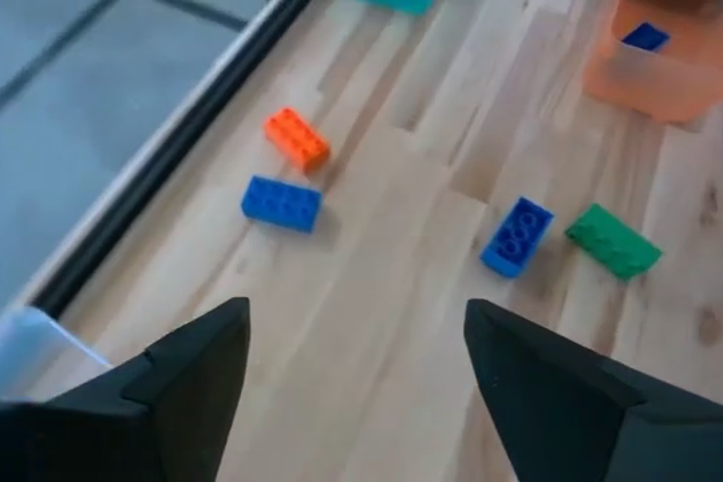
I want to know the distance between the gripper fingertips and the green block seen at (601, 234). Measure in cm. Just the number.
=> 32.5
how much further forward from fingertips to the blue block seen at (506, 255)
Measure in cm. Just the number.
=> 23.4
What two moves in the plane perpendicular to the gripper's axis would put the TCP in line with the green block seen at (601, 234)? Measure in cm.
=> right 21.4, down 5.7
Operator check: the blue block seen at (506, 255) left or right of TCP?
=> right
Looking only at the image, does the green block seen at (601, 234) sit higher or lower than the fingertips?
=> higher
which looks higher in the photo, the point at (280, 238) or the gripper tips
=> the point at (280, 238)
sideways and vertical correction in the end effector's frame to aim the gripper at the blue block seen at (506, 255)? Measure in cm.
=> right 13.6, down 7.3
